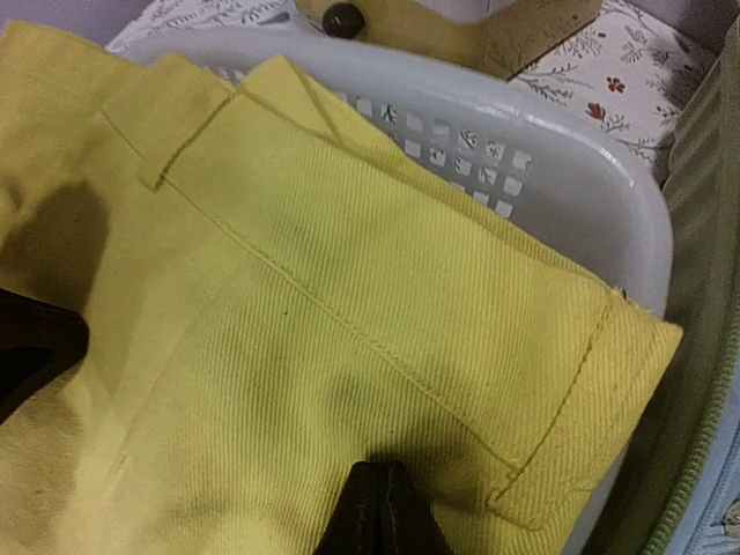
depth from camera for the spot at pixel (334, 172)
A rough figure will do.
That's 4 in.
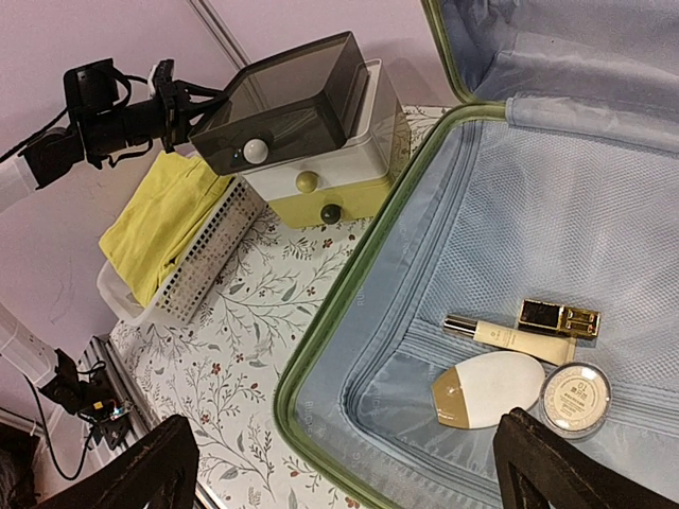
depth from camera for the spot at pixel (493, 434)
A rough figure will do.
That's 10 in.
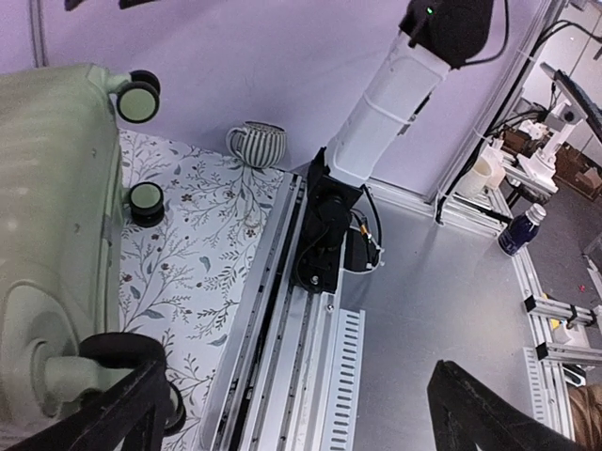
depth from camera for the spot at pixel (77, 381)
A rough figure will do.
That's 5 in.
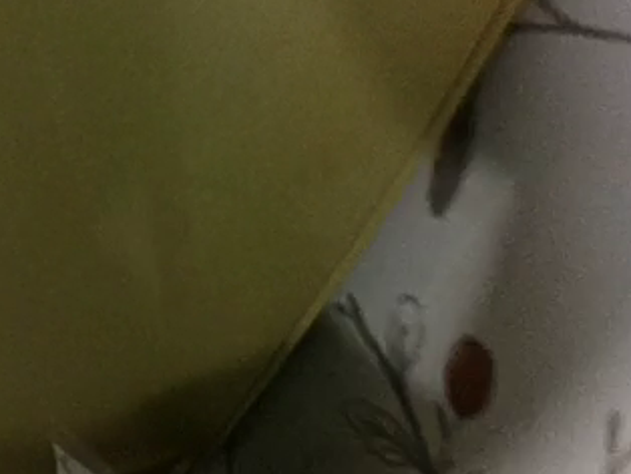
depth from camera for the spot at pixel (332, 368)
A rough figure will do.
That's 3 in.
